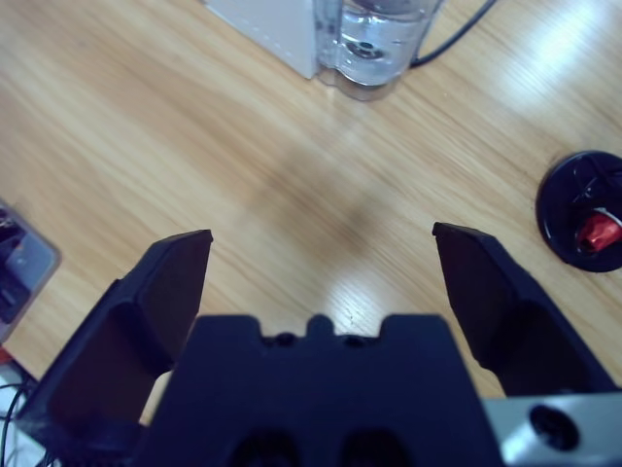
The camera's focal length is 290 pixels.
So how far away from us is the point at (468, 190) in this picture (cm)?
26.5 centimeters

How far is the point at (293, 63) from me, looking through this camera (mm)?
259 millimeters

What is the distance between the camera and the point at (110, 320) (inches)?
2.6 inches

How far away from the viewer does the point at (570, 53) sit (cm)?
26.7 centimeters

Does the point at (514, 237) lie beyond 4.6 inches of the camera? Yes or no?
yes

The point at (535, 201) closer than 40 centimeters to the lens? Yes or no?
yes

